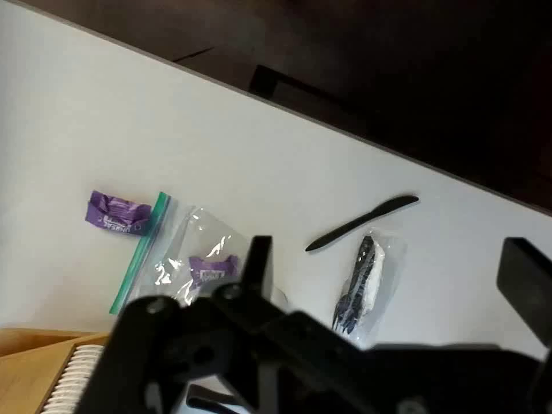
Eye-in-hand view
From the lens, the table at (x=192, y=144) is about 509 millimeters away.
The knife at (x=362, y=220) appears at a camera distance of 550 millimeters.
The spot at pixel (x=66, y=330) has a depth from the camera of 609 millimeters.
